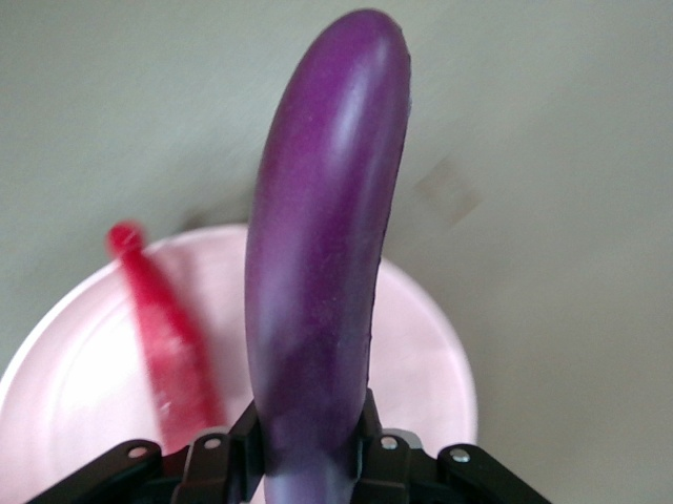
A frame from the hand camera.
- Say whether the purple eggplant located at <321, 263> is located less than 4 centimeters from the camera that shot this. Yes or no?
- no
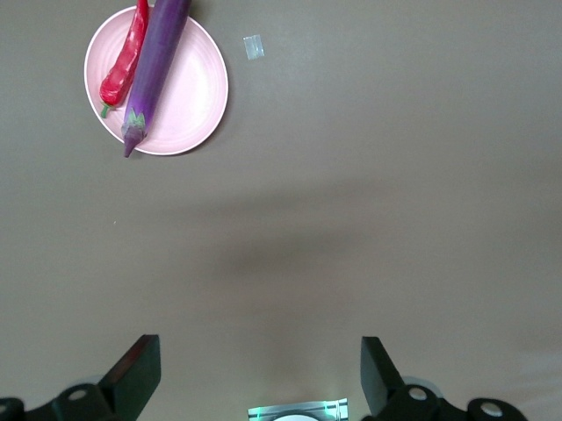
- Say whether the surface at <41, 383> is located less than 30 centimeters from the camera that shot this. Yes or no?
- no
